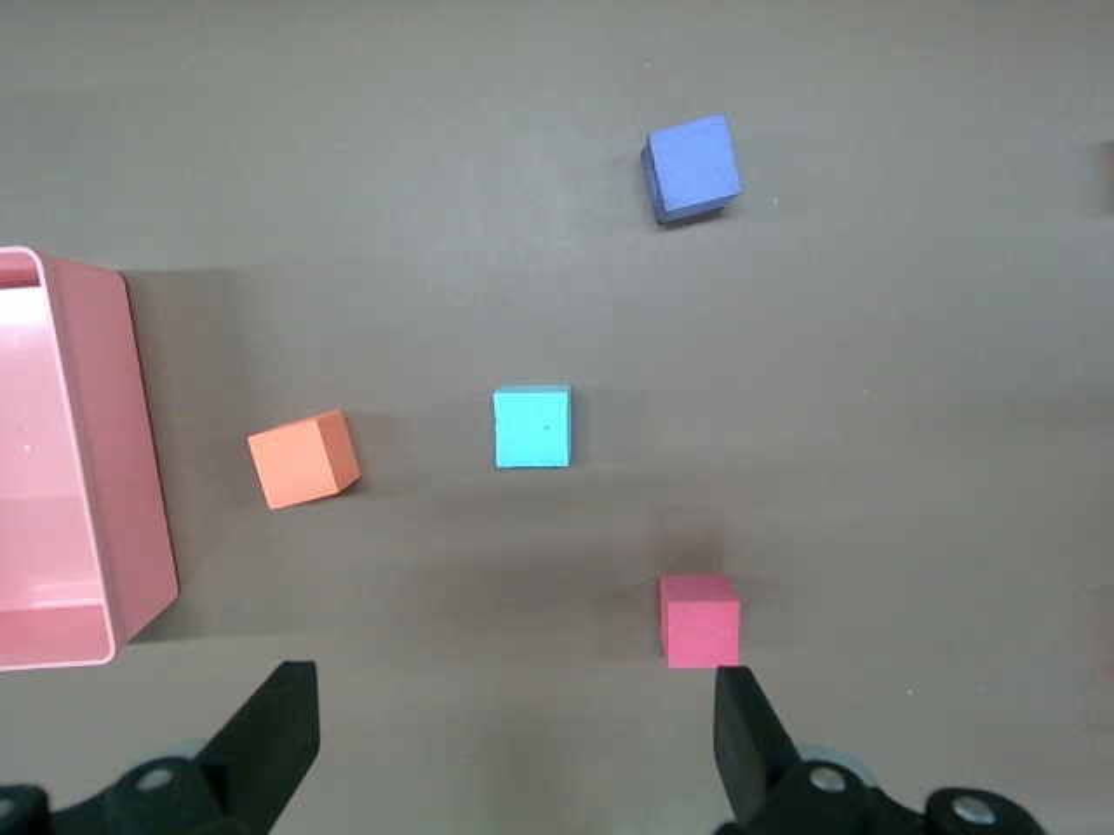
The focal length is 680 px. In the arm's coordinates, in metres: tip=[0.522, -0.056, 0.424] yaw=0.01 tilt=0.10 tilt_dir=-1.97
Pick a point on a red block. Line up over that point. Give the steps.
Red block: pixel (700, 623)
Going straight down, the gripper lands at: (567, 420)
Offset right in the image ~ 0.106 m
Offset up in the image ~ -0.171 m
Image right, in the arm's axes = (cos(yaw), sin(yaw)) = (cos(0.01), sin(0.01)) = (1.000, 0.010)
Image up, in the arm's axes = (-sin(yaw), cos(yaw)) = (-0.010, 1.000)
Move = offset right * image right + offset up * image up = 0.106 * (1.000, 0.010) + (-0.171) * (-0.010, 1.000) = (0.108, -0.170) m
Target = tip + move = (0.522, -0.056) + (0.108, -0.170) = (0.630, -0.226) m
Length of the move = sqrt(0.108**2 + (-0.170)**2) = 0.201 m
Lined up before the move (within 0.02 m)? 0.201 >= 0.02, so no
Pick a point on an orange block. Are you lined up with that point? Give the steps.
Orange block: pixel (301, 460)
Going straight down, the gripper lands at: (567, 420)
Offset right in the image ~ -0.212 m
Offset up in the image ~ -0.028 m
Image right, in the arm's axes = (cos(yaw), sin(yaw)) = (cos(0.01), sin(0.01)) = (1.000, 0.010)
Image up, in the arm's axes = (-sin(yaw), cos(yaw)) = (-0.010, 1.000)
Move = offset right * image right + offset up * image up = -0.212 * (1.000, 0.010) + (-0.028) * (-0.010, 1.000) = (-0.212, -0.030) m
Target = tip + move = (0.522, -0.056) + (-0.212, -0.030) = (0.310, -0.086) m
Length of the move = sqrt((-0.212)**2 + (-0.030)**2) = 0.214 m
Lined up (within 0.02 m)? 0.214 >= 0.02, so no
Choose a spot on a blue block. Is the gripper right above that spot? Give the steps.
Blue block: pixel (531, 427)
Going straight down, the gripper lands at: (567, 420)
Offset right in the image ~ -0.028 m
Offset up in the image ~ -0.005 m
Image right, in the arm's axes = (cos(yaw), sin(yaw)) = (cos(0.01), sin(0.01)) = (1.000, 0.010)
Image up, in the arm's axes = (-sin(yaw), cos(yaw)) = (-0.010, 1.000)
Move = offset right * image right + offset up * image up = -0.028 * (1.000, 0.010) + (-0.005) * (-0.010, 1.000) = (-0.028, -0.005) m
Target = tip + move = (0.522, -0.056) + (-0.028, -0.005) = (0.494, -0.061) m
Length of the move = sqrt((-0.028)**2 + (-0.005)**2) = 0.028 m
Lined up (within 0.02 m)? 0.028 >= 0.02, so no
